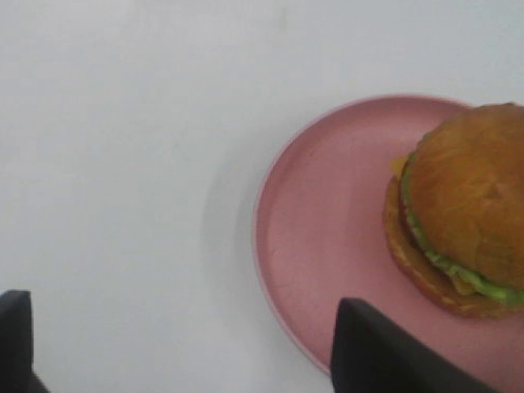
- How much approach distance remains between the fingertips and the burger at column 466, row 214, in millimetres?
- Approx. 131 millimetres
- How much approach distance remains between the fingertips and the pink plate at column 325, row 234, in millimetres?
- Approx. 210 millimetres
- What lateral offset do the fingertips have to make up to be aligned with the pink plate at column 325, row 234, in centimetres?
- Right 9.4 centimetres
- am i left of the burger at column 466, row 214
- Yes
